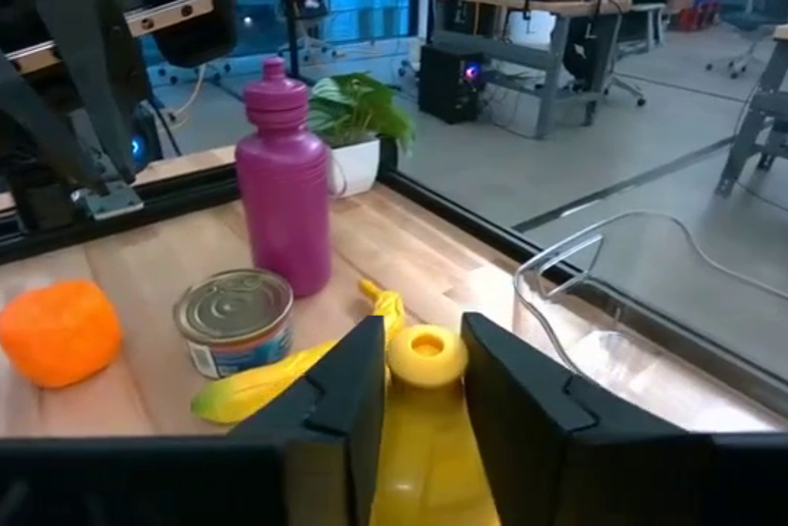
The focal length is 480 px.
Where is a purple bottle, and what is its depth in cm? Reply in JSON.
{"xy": [280, 155], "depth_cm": 35.9}
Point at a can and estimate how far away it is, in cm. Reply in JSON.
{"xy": [235, 307], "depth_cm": 35.1}
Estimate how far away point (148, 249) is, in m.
0.493
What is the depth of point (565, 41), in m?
2.979
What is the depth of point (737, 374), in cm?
34.4
